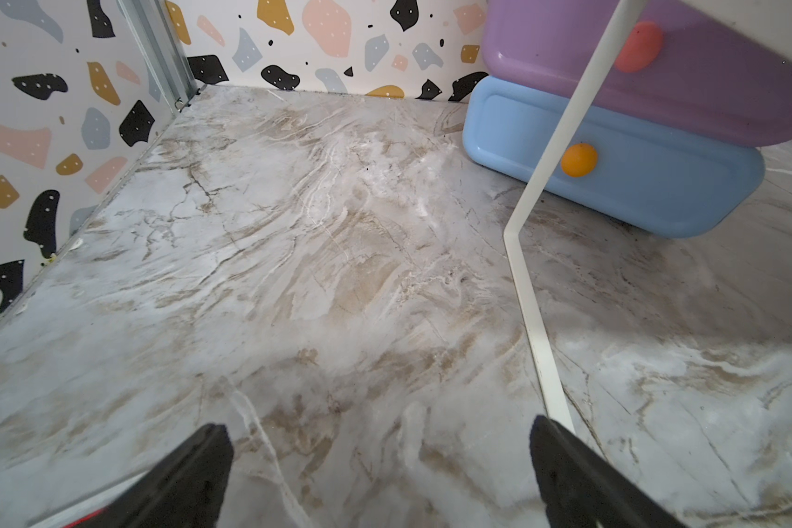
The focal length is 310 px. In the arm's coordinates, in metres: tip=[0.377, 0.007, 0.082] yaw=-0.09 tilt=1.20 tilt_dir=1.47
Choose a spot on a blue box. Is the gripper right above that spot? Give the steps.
Blue box: pixel (640, 182)
Spot straight below the gripper: (375, 482)
Error right in the picture ~ 0.192 m
Error up in the picture ~ 0.168 m
Picture right, in the arm's axes = (cos(yaw), sin(yaw)) = (cos(-0.09), sin(-0.09)) = (0.996, -0.090)
Picture up, in the arm's axes = (-sin(yaw), cos(yaw)) = (0.090, 0.996)
Move = error right * picture right + error up * picture up = 0.192 * (0.996, -0.090) + 0.168 * (0.090, 0.996) = (0.206, 0.150) m
Goal = tip + move = (0.377, 0.007) + (0.206, 0.150) = (0.583, 0.157) m
Distance to move = sqrt(0.206**2 + 0.150**2) = 0.255 m
Lined up (within 0.02 m)? 0.255 >= 0.02, so no
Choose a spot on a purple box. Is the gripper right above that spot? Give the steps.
Purple box: pixel (568, 27)
Spot straight below the gripper: (375, 482)
Error right in the picture ~ 0.120 m
Error up in the picture ~ 0.216 m
Picture right, in the arm's axes = (cos(yaw), sin(yaw)) = (cos(-0.09), sin(-0.09)) = (0.996, -0.090)
Picture up, in the arm's axes = (-sin(yaw), cos(yaw)) = (0.090, 0.996)
Move = error right * picture right + error up * picture up = 0.120 * (0.996, -0.090) + 0.216 * (0.090, 0.996) = (0.139, 0.204) m
Goal = tip + move = (0.377, 0.007) + (0.139, 0.204) = (0.516, 0.211) m
Distance to move = sqrt(0.139**2 + 0.204**2) = 0.247 m
Lined up (within 0.02 m)? 0.247 >= 0.02, so no
